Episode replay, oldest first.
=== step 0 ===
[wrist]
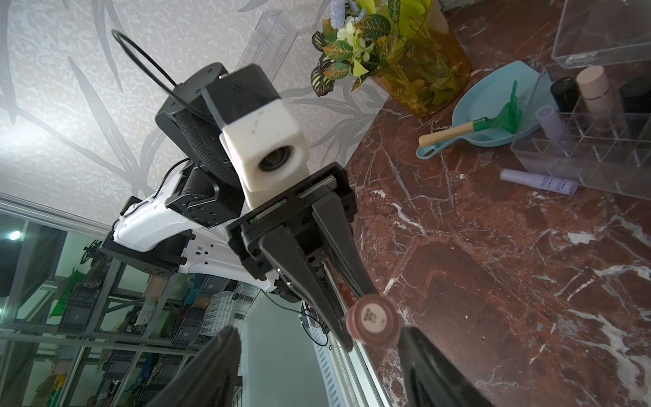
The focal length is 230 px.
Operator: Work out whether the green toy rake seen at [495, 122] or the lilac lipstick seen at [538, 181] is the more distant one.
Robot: green toy rake
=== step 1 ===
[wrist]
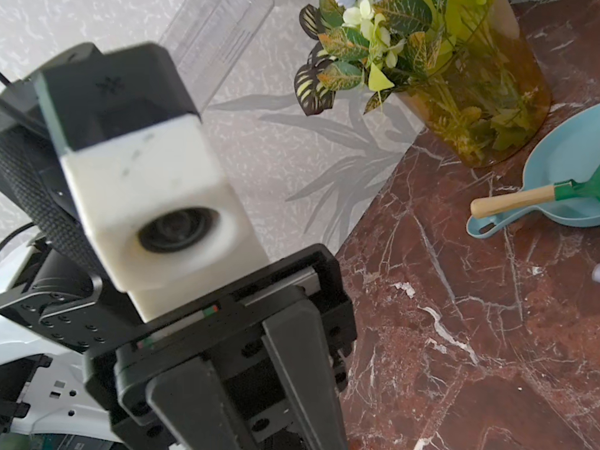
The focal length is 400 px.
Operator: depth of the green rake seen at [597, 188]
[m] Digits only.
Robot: 0.383
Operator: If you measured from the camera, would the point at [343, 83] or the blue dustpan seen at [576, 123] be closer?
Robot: blue dustpan seen at [576, 123]
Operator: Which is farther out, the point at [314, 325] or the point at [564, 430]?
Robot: point at [564, 430]
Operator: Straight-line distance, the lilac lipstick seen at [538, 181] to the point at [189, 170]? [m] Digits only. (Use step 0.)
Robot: 0.450
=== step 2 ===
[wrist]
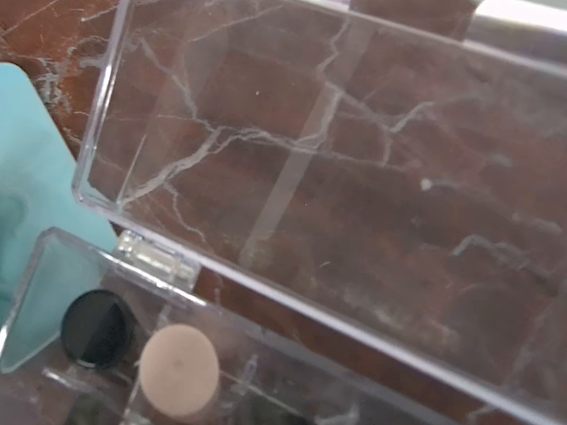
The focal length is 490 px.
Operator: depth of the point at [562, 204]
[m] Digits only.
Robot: 0.253
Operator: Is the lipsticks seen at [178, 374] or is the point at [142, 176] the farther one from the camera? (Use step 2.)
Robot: point at [142, 176]
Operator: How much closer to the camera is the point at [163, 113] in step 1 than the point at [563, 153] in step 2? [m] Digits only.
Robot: 0.165
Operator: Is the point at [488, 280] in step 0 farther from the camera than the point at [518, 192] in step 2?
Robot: Yes
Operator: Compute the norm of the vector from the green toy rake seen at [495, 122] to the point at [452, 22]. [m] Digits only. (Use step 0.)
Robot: 0.373
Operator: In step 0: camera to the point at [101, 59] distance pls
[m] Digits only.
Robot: 0.548
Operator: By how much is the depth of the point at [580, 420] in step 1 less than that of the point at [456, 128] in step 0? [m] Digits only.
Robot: 0.111
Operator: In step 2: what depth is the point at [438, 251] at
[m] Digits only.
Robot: 0.238
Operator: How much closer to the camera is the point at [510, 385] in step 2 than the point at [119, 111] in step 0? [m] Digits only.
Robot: 0.374
